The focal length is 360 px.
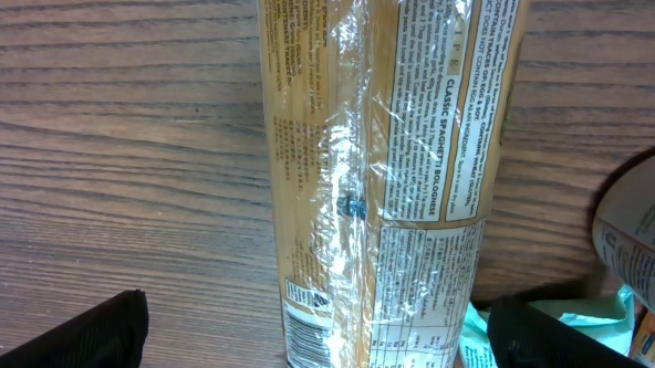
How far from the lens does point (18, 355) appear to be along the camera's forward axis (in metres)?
0.060

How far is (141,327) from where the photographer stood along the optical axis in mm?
92

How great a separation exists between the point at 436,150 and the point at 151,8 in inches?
4.57

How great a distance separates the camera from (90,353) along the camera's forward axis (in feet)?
0.236

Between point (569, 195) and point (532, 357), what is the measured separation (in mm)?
104

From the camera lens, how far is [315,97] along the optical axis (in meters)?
0.107

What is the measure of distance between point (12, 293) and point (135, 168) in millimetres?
128

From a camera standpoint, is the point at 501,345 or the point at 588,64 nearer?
the point at 501,345

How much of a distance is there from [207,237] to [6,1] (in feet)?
0.407

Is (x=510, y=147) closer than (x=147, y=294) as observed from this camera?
Yes

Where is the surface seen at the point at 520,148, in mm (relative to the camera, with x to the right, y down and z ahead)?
(79, -15, 148)

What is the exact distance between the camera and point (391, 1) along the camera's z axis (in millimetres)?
91

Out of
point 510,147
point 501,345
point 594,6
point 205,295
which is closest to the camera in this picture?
point 501,345

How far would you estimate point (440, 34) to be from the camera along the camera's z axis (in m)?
0.093

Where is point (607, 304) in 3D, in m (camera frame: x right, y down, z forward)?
(0.134, 0.058, 0.174)

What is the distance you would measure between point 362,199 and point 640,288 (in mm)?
109

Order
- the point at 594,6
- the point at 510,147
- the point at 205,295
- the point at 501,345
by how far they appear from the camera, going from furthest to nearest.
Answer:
the point at 205,295, the point at 510,147, the point at 594,6, the point at 501,345

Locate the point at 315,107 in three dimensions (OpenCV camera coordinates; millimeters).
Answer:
(-4, -23, 109)

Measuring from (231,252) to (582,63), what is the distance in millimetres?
170

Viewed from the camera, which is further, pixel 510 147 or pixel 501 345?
pixel 510 147

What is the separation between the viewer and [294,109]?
11.3cm

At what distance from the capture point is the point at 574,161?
0.149 m

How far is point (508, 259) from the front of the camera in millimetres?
173
